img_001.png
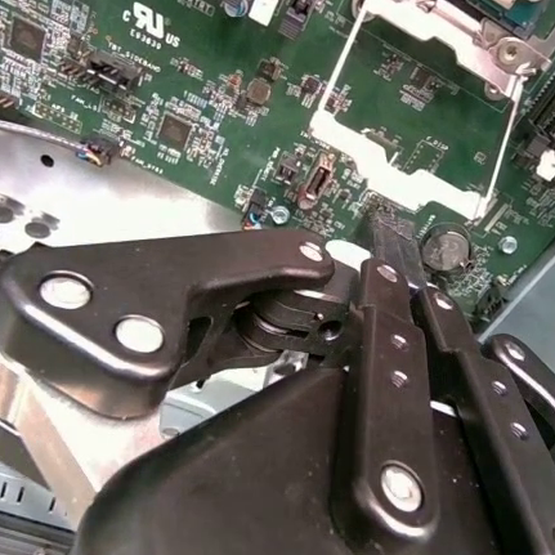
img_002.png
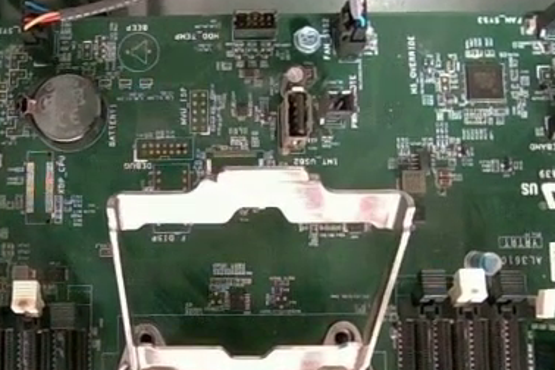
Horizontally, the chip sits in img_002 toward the right.
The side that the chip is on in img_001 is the left.
